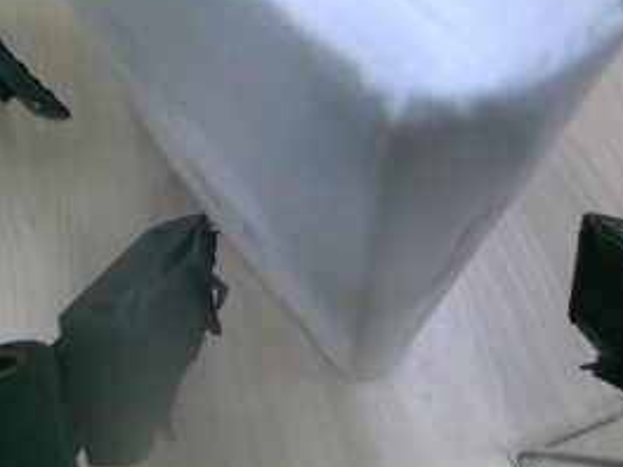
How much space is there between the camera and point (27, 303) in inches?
10.24

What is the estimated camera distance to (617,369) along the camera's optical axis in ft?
0.26

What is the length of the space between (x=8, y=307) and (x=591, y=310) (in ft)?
0.86

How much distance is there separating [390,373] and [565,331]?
0.09 meters

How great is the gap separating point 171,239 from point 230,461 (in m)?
0.17

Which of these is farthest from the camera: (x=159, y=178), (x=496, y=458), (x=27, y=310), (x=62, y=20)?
(x=62, y=20)

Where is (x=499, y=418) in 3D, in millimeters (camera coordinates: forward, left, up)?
(229, -85, -84)

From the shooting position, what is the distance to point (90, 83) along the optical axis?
1.021ft

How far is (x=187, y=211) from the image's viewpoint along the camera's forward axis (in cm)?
27.9

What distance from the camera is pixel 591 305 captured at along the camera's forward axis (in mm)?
86

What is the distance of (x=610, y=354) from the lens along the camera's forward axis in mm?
82

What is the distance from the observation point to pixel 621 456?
221 mm

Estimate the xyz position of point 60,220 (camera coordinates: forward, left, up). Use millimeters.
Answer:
(277, 131, 7)

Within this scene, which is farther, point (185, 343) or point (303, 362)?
point (303, 362)

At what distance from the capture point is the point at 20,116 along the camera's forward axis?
304 mm

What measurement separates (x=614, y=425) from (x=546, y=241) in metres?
0.09

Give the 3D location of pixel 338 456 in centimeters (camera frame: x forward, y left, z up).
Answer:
(22.7, -1.2, -9.7)

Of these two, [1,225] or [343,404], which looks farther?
[1,225]

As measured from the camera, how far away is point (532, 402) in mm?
231

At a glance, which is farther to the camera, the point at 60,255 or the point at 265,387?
the point at 60,255

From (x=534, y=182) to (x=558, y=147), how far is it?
29 millimetres

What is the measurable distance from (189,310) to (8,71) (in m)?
0.15

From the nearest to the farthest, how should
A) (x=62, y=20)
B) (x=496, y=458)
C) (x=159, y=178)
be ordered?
(x=496, y=458) < (x=159, y=178) < (x=62, y=20)
